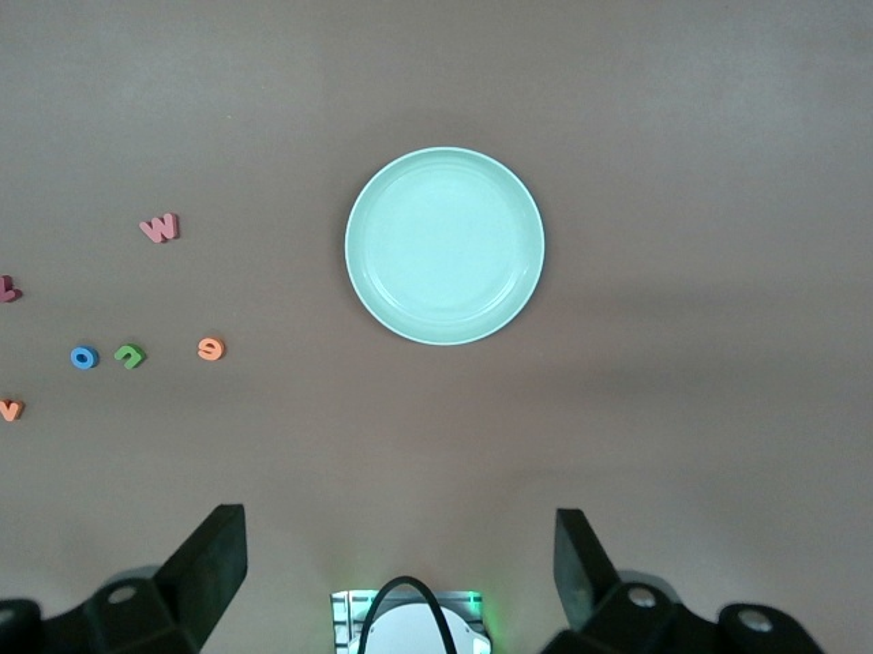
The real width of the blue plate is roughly 20 centimeters.
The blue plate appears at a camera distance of 54 centimeters.
